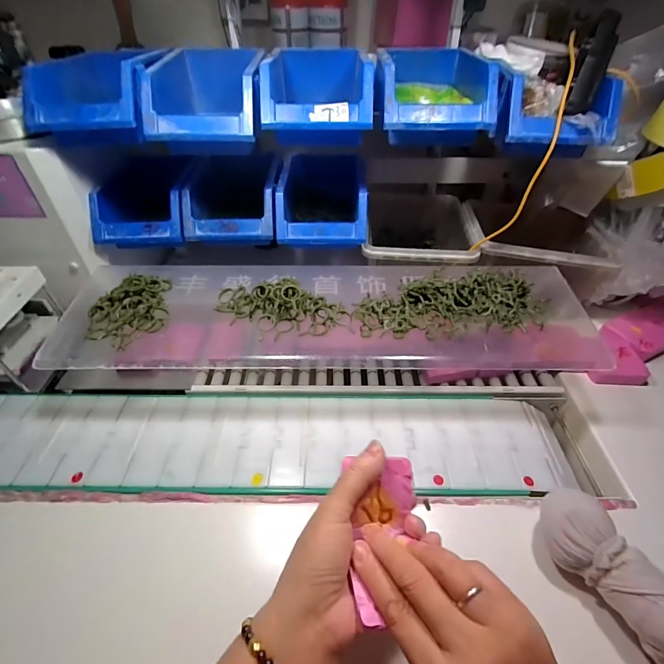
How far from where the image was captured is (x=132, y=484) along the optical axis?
0.380 m

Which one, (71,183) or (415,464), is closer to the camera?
(415,464)

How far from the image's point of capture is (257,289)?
0.424 metres

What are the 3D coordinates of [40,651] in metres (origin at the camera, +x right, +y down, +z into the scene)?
(-0.341, 0.375, 0.427)

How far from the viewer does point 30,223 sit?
459 millimetres

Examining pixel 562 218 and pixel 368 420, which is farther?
pixel 562 218

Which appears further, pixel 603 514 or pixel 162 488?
pixel 162 488

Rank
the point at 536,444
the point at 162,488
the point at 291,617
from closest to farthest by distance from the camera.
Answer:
the point at 291,617, the point at 162,488, the point at 536,444

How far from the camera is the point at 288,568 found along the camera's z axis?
0.780 feet

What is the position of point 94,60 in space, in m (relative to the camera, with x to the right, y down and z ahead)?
(-0.306, -0.349, 0.470)

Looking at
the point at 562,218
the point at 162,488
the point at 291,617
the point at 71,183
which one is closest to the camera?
the point at 291,617

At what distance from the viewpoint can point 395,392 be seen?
0.467 metres

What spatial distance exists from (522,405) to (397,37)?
59.8cm

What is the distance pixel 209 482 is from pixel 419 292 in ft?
1.002

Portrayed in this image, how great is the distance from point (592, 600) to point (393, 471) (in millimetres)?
217

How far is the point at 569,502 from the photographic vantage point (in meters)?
0.317

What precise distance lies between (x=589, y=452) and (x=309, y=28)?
0.755m

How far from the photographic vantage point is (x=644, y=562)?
0.288 metres

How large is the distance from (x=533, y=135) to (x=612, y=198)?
0.199 m

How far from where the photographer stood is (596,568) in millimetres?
295

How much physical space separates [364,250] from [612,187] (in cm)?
34.5

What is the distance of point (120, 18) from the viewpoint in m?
0.646

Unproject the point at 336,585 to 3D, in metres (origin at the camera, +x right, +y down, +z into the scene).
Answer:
(0.003, 0.160, 0.230)
